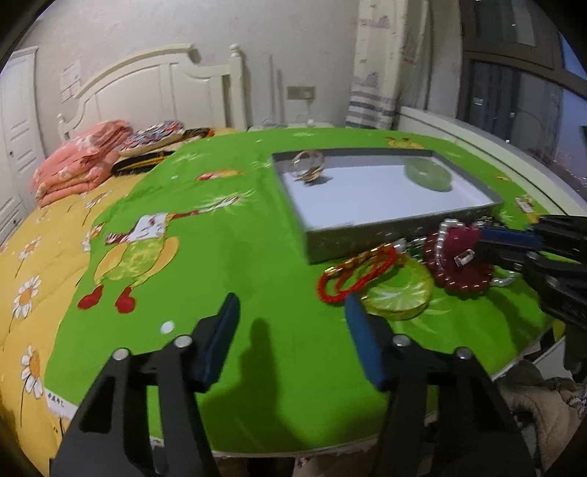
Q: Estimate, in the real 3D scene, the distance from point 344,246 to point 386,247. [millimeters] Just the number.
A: 34
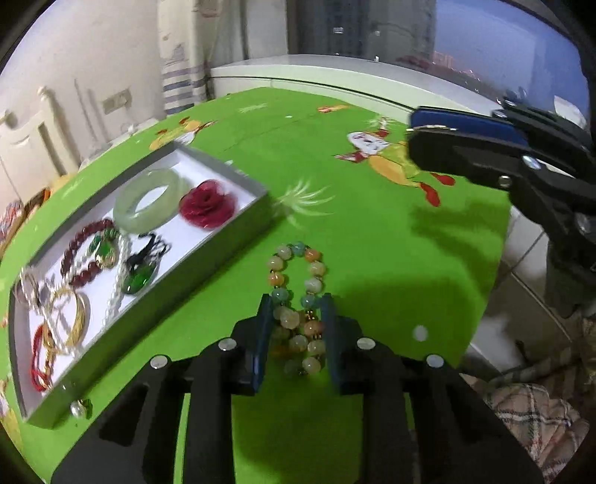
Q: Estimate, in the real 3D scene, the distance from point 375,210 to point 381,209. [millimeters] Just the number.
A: 6
